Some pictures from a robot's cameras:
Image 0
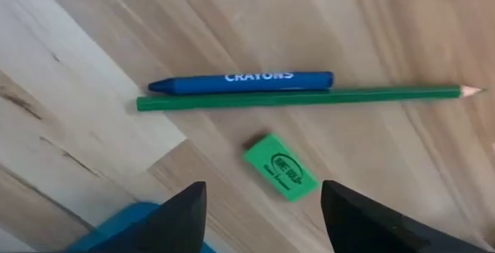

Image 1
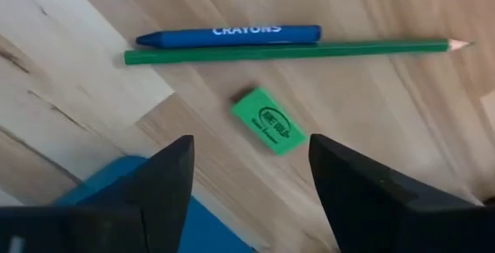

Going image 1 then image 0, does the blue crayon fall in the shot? yes
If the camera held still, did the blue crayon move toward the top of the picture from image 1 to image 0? no
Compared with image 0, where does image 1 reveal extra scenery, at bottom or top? bottom
